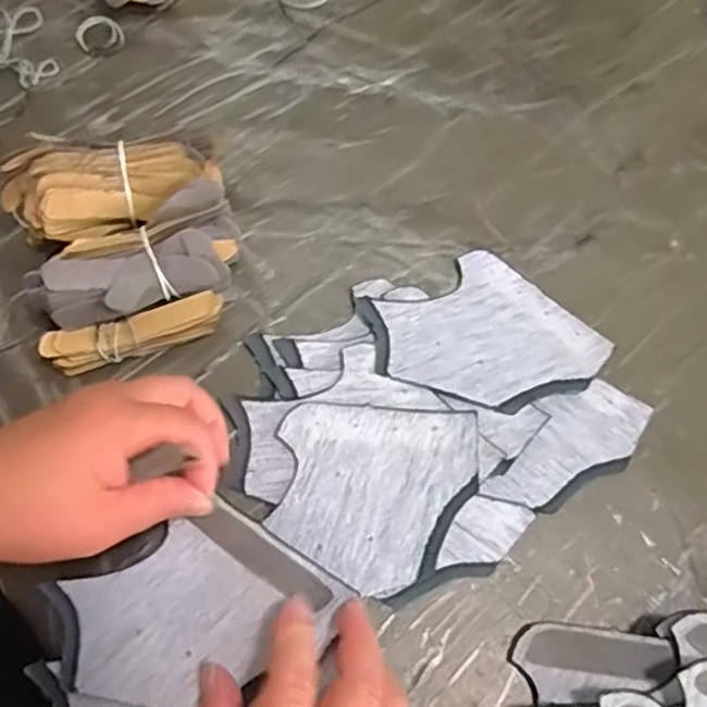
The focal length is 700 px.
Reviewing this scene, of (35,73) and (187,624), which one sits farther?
(35,73)

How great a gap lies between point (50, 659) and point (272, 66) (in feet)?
1.298

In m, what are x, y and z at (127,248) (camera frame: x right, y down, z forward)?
(-0.124, -0.058, 0.386)

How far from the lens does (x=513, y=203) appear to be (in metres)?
0.460

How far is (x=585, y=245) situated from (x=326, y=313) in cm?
17.2

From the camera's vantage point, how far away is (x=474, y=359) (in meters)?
0.402

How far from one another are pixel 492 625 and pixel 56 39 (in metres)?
0.481

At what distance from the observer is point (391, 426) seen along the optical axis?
14.90 inches

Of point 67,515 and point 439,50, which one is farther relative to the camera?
point 439,50

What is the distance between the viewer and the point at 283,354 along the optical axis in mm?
403

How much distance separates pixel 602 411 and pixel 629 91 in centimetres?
24.7

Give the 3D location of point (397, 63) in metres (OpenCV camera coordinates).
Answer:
(0.031, -0.207, 0.502)

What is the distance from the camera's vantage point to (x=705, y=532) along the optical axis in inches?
14.80

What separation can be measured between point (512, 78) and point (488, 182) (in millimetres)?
94

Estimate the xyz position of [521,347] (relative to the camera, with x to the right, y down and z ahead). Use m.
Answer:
(0.098, -0.003, 0.410)

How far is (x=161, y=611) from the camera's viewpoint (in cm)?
34.2

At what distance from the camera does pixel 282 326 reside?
41.9 centimetres

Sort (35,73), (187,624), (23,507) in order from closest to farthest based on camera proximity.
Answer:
(23,507) → (187,624) → (35,73)

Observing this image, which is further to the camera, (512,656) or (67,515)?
(512,656)

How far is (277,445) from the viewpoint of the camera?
38.0 cm

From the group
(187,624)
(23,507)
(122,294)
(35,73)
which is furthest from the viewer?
(35,73)

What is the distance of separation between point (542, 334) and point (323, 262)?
0.140 metres

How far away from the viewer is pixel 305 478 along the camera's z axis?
37.3cm
